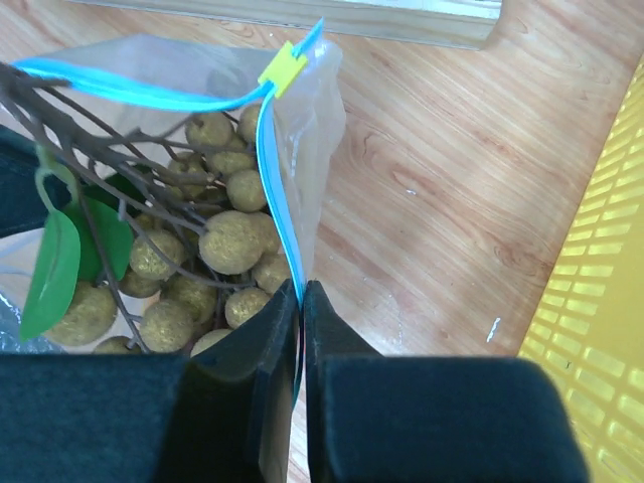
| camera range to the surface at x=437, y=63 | 396 mm |
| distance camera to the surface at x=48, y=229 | 137 mm |
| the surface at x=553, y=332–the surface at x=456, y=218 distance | 132 mm |
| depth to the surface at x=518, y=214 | 382 mm |
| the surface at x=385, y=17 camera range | 366 mm |
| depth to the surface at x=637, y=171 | 289 mm |
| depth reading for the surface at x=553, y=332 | 312 mm |
